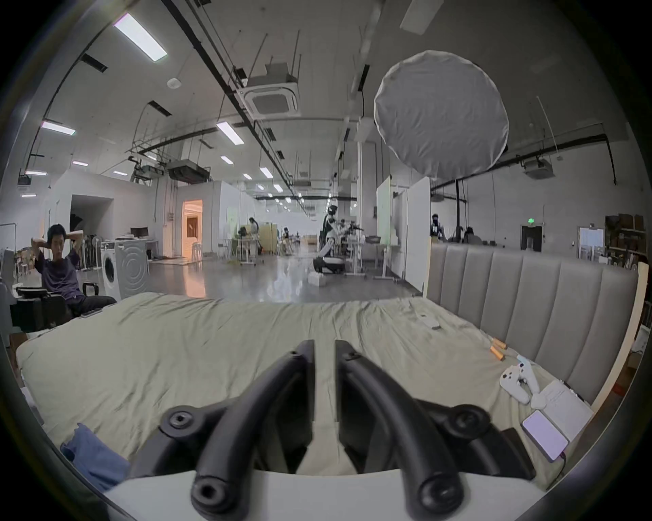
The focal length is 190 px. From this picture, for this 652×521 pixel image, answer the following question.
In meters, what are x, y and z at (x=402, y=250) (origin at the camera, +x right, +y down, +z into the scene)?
(1.495, -0.197, 3.595)

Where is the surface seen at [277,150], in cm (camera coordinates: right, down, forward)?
(-202.9, -461.1, 701.1)

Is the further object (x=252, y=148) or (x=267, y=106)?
(x=252, y=148)

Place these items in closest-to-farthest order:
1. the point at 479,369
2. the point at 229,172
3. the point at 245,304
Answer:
the point at 479,369, the point at 245,304, the point at 229,172

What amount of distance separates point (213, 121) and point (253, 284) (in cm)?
518.3

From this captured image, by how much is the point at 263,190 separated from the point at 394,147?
24.255ft

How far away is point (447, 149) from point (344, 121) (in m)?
5.004

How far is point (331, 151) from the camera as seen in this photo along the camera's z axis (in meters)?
6.959

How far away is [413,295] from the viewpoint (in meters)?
2.689

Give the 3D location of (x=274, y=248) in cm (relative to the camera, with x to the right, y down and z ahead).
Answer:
(-193.9, -45.2, 703.4)

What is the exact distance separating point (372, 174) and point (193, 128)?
624.7 cm

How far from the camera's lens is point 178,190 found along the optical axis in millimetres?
5981

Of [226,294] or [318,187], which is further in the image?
[318,187]

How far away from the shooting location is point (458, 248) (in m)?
0.800

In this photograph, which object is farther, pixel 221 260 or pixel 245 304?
pixel 221 260

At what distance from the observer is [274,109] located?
274.9 centimetres

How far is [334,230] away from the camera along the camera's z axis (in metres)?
4.143

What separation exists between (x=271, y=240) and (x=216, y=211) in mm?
2401

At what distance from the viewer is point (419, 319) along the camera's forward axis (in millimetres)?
784

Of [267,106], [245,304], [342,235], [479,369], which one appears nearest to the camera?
[479,369]

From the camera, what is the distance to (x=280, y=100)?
249.5 cm

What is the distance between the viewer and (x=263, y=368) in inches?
18.33

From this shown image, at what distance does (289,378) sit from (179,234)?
8322mm
